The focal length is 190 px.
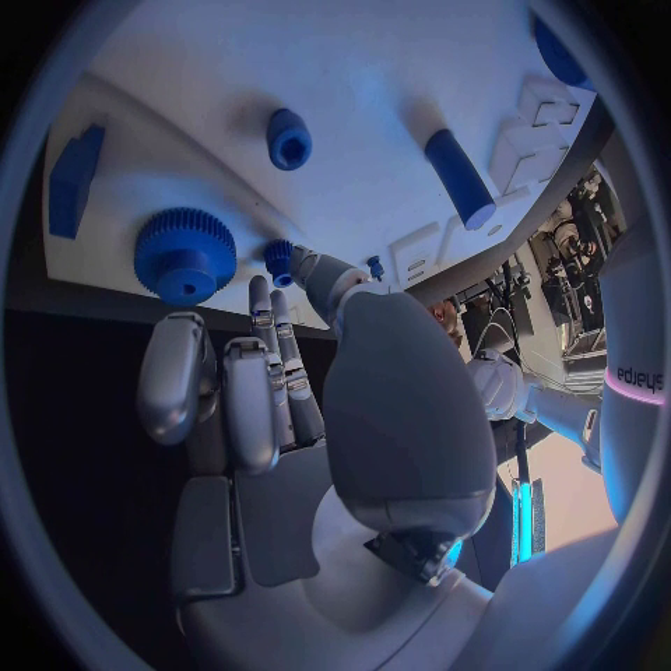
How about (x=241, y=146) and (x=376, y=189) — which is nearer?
(x=241, y=146)

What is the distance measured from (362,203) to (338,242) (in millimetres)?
40

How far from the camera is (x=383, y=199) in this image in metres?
0.105

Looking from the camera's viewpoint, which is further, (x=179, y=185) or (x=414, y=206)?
(x=414, y=206)

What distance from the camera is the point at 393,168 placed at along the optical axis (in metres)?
0.081

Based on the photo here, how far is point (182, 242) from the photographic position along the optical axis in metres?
0.071

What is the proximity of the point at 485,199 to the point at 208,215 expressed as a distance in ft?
0.417

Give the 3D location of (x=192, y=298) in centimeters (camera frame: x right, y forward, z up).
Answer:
(-8.4, 9.6, 1.8)

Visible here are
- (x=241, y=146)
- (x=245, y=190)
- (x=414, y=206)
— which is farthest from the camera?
(x=414, y=206)

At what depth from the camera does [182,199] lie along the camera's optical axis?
63 mm

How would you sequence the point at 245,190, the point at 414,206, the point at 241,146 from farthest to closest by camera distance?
the point at 414,206 > the point at 245,190 > the point at 241,146

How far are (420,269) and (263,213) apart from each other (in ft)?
0.676

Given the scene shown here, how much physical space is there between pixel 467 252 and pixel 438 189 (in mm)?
178

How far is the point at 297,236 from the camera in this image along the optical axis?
4.78 inches

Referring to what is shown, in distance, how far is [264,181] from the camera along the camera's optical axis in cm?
6.5

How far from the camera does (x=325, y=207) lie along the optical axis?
0.317ft

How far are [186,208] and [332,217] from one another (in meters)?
0.082

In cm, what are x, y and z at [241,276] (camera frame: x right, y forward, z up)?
(-7.0, 13.5, 3.7)

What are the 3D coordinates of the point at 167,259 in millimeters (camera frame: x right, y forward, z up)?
(-82, 71, 31)

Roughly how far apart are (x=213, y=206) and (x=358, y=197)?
0.260 feet

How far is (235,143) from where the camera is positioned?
0.046 m

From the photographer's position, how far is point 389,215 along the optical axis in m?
0.126
